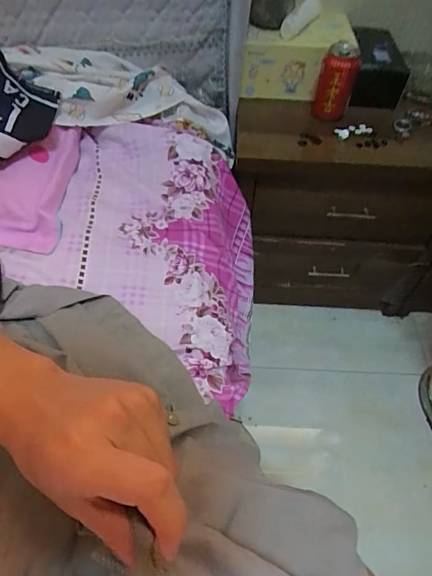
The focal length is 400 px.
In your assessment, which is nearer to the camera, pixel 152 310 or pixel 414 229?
pixel 152 310

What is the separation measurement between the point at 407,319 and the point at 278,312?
33.4cm

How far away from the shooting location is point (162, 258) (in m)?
0.568

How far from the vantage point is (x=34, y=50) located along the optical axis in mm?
687

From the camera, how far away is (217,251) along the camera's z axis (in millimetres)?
591

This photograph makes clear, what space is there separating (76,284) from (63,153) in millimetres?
245

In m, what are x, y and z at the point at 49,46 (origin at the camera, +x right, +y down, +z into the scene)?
(-0.291, -0.421, 0.706)

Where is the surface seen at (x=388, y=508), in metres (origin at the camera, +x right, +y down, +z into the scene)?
(0.347, 0.444, 0.814)

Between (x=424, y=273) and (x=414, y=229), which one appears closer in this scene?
(x=414, y=229)

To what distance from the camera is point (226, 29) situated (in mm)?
683

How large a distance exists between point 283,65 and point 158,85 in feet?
0.756

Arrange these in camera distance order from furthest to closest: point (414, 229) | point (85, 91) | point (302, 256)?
point (302, 256), point (414, 229), point (85, 91)

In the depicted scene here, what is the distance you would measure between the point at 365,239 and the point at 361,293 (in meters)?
0.200

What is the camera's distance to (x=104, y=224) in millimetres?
582

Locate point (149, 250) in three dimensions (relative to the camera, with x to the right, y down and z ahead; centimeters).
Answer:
(-9.4, -5.3, 57.1)

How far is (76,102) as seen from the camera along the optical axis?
0.649m

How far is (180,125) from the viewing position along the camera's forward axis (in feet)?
2.249

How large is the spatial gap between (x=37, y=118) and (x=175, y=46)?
0.276 m

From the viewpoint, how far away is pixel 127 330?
0.504 metres

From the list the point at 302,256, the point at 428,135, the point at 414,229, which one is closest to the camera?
the point at 428,135

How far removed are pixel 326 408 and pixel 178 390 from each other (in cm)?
57.2

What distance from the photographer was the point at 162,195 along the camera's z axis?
62.2cm

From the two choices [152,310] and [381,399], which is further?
[381,399]
